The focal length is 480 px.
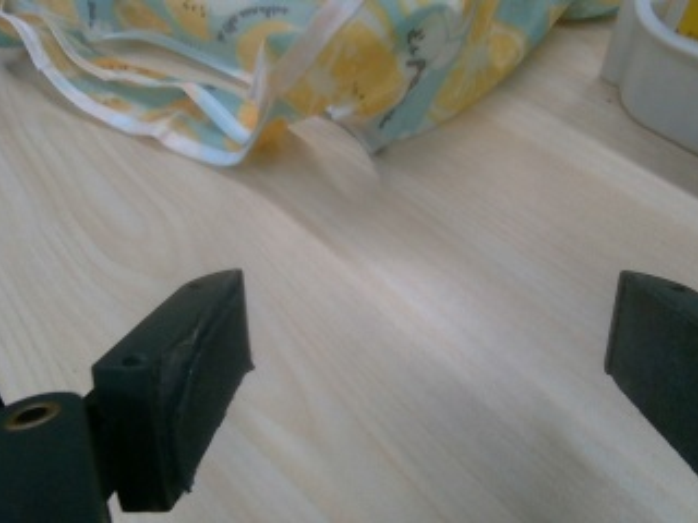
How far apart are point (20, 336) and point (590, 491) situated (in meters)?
0.184

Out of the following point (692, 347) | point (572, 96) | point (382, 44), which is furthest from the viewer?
point (572, 96)

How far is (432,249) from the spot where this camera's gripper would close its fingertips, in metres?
0.050

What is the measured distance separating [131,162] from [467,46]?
144 millimetres

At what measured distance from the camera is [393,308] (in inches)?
5.91

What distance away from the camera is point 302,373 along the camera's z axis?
14.5 cm

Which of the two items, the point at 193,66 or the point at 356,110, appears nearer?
the point at 356,110

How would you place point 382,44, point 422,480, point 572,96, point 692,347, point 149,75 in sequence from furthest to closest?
point 149,75
point 572,96
point 382,44
point 422,480
point 692,347

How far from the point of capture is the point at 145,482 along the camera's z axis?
68mm

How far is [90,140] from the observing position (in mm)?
219

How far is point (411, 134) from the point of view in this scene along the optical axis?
0.591 ft

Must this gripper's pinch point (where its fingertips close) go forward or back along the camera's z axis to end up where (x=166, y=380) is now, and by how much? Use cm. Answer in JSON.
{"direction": "back", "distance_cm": 4.5}

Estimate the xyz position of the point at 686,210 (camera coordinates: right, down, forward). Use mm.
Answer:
(112, -17, 149)

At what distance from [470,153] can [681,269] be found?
0.266 feet

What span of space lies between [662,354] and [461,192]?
0.329 ft

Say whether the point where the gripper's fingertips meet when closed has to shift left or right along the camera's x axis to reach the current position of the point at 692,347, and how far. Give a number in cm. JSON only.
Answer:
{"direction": "right", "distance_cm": 3.8}

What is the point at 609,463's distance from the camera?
117 mm

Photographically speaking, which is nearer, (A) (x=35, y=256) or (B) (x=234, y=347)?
(B) (x=234, y=347)

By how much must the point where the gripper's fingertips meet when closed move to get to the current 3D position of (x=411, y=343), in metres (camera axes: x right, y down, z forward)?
(0.002, 0.018, 0.032)

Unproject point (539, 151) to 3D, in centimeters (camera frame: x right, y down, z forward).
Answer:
(7.1, -4.1, 17.2)

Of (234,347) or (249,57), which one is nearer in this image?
(234,347)

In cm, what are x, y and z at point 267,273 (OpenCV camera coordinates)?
(-2.8, 0.4, 16.5)

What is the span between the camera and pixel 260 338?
15.3cm

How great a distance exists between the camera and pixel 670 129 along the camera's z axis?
15.8 centimetres

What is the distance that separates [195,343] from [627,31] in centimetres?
17.7

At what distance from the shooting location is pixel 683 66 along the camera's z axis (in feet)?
0.453

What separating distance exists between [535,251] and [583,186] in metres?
0.033
